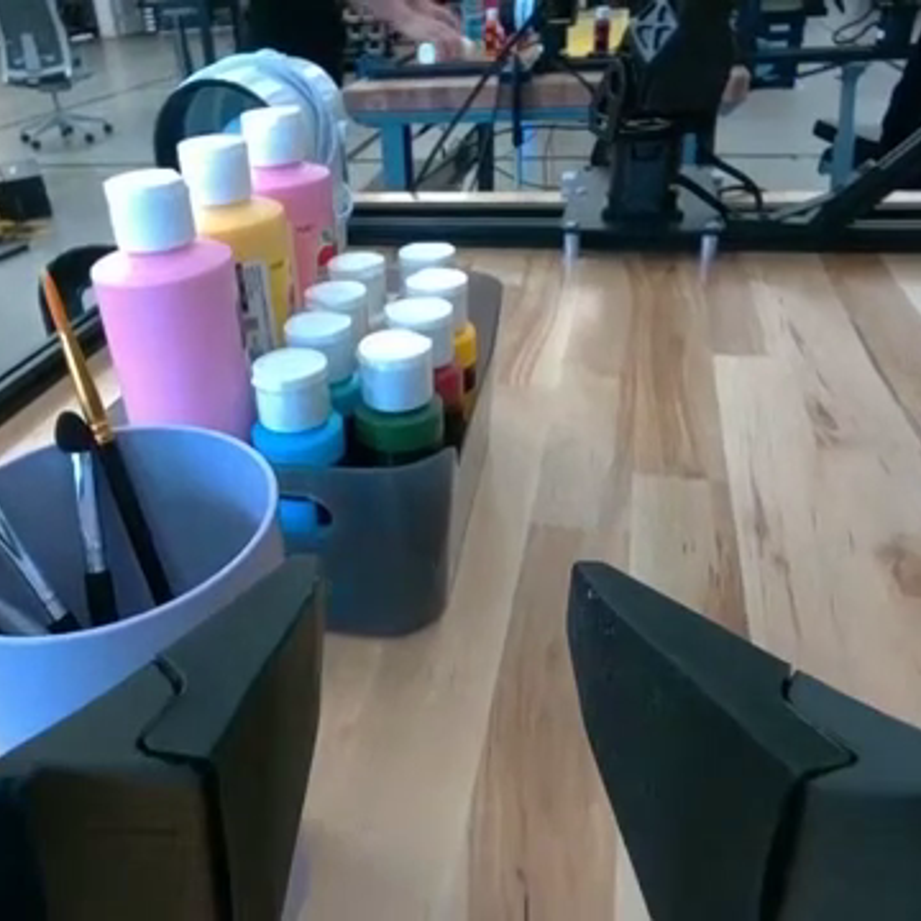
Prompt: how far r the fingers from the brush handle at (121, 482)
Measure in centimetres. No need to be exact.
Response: The Euclidean distance from the gripper fingertips to the brush handle at (121, 482) is 12cm.

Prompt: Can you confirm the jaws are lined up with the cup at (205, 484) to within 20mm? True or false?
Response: false

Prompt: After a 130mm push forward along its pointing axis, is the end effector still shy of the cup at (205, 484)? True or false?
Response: false

